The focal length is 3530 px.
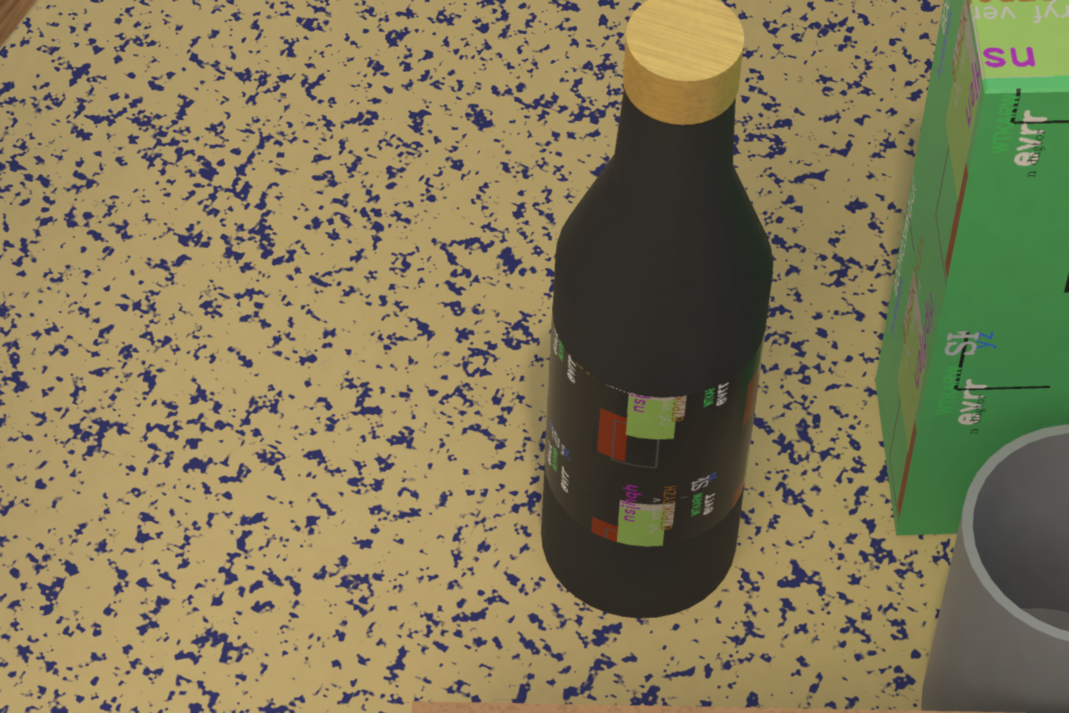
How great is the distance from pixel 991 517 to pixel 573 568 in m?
0.129

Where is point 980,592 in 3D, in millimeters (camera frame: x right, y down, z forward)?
(122, 64, 962)

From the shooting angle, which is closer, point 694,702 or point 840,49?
point 694,702

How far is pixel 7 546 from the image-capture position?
1.072 m

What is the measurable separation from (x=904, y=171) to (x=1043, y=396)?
0.162 meters

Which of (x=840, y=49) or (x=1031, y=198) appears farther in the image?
(x=840, y=49)

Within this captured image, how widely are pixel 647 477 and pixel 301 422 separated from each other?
14.6 centimetres

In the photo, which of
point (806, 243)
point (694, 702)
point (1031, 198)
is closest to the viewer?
point (1031, 198)

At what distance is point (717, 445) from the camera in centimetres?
99.9

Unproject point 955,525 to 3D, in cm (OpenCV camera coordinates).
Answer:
(12.9, 5.2, 107.9)

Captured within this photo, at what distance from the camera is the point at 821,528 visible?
1.084 meters

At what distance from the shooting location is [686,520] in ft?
3.357

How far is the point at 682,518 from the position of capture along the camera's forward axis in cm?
102.2

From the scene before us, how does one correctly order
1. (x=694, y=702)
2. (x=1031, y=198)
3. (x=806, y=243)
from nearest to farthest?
(x=1031, y=198)
(x=694, y=702)
(x=806, y=243)

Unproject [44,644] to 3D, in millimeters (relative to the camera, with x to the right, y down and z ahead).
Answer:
(-146, 86, 1052)

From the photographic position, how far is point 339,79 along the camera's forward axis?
1185 mm

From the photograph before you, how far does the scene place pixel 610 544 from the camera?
1034 millimetres

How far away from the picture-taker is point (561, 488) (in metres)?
1.031

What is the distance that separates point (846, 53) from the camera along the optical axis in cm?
119.7

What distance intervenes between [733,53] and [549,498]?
0.202 metres

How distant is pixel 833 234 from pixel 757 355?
177mm

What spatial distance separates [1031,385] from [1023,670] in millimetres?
94

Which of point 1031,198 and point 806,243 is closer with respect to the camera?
point 1031,198
